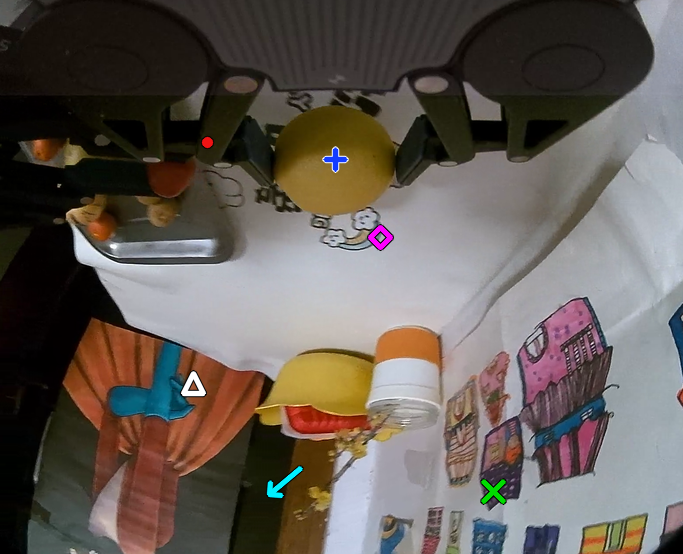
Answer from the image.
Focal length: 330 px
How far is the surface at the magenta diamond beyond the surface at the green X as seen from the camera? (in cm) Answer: 8.2 cm
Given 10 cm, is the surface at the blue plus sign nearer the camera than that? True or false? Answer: false
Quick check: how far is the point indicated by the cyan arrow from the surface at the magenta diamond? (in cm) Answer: 69.2 cm
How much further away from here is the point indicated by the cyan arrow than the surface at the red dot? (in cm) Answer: 54.8 cm
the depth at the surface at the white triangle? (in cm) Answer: 76.5 cm
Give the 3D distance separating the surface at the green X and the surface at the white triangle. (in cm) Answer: 77.7 cm
